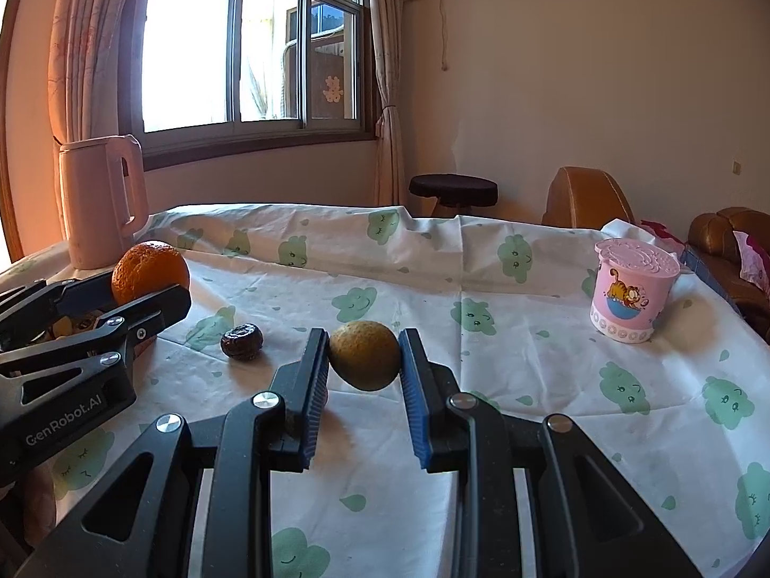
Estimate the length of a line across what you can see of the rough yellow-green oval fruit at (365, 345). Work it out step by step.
Real size ≈ 2.5 cm
Edges: (365, 320), (365, 390)
Apparent size = 390 − 320 = 70 px
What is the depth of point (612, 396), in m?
0.184
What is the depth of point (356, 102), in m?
2.218
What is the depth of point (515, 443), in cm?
6.2
